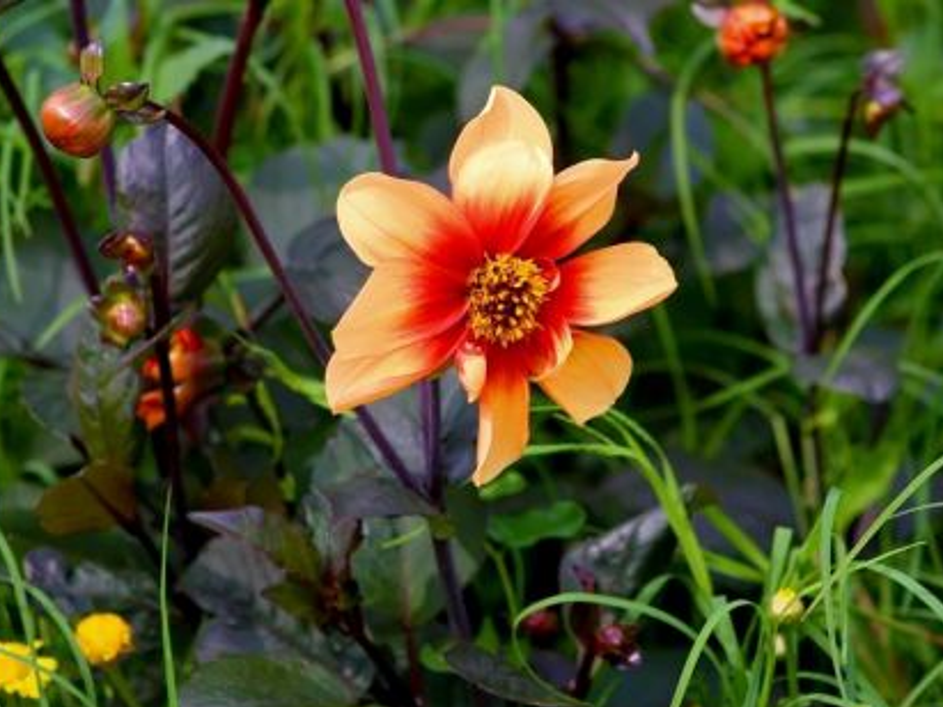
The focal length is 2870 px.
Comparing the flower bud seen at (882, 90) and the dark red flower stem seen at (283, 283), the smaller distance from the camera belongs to the dark red flower stem.
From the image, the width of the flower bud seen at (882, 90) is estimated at 1.2 cm.
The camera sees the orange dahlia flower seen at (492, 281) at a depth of 72.4 cm.
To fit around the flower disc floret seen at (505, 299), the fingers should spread 1.8 cm.
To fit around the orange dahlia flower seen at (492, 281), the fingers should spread 9.6 cm.
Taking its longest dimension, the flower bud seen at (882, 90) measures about 2.6 cm.
